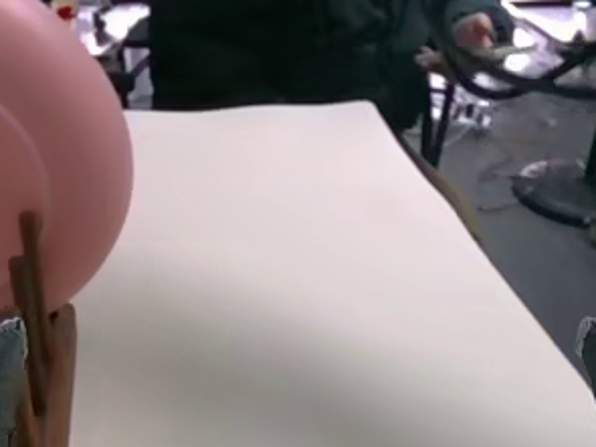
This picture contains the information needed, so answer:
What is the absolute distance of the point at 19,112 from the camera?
0.322 m

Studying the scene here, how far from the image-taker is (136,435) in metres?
0.356

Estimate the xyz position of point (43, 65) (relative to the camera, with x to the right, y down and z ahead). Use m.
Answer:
(-0.103, -0.064, 0.320)

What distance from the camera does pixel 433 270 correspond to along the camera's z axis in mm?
511

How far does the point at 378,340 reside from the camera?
1.436 ft

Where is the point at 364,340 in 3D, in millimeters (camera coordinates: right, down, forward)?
(36, 64, 437)

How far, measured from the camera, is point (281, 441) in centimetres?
36.1

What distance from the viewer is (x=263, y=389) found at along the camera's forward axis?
393 millimetres

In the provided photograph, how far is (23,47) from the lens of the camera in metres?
0.314

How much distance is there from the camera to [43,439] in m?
0.325

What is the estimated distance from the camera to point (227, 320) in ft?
1.460

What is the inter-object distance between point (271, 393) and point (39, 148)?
0.162m

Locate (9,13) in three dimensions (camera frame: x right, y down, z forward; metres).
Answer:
(-0.114, -0.083, 0.312)
